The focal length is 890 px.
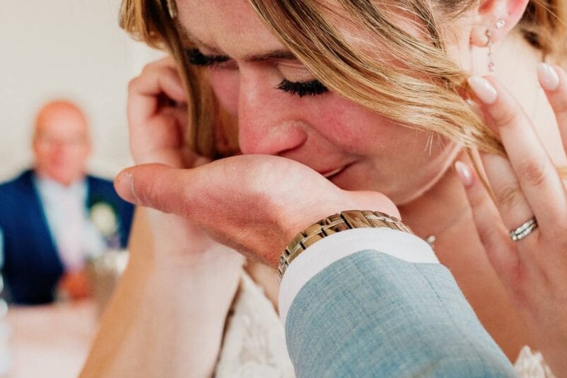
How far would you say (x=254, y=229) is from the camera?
846 millimetres

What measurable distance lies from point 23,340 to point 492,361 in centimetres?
234

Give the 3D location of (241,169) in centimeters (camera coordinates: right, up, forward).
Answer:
(-4, 2, 89)

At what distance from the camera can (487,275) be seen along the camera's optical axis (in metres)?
1.23

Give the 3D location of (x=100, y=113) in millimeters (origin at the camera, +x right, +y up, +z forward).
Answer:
(-1043, 427, 5163)

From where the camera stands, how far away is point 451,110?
3.26ft

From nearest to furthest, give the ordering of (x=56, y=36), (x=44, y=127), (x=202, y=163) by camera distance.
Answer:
(x=202, y=163) → (x=44, y=127) → (x=56, y=36)

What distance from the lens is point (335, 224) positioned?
61cm

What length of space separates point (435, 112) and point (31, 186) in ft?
10.1

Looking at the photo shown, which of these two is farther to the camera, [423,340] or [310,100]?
[310,100]

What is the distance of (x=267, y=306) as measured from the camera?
51.6 inches

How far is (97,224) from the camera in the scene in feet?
10.8

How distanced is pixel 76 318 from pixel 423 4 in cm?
211

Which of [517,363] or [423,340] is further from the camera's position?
[517,363]

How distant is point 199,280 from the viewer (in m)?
1.23

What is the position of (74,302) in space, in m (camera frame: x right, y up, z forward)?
(-0.75, -0.41, 3.22)

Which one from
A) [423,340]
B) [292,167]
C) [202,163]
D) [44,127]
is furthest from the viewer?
[44,127]

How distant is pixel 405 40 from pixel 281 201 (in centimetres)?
29

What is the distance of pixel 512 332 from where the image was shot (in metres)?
1.18

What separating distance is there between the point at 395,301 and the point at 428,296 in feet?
0.08

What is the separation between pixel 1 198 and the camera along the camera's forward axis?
3.75 metres

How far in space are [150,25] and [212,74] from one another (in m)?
0.11

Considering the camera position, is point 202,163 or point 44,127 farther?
point 44,127
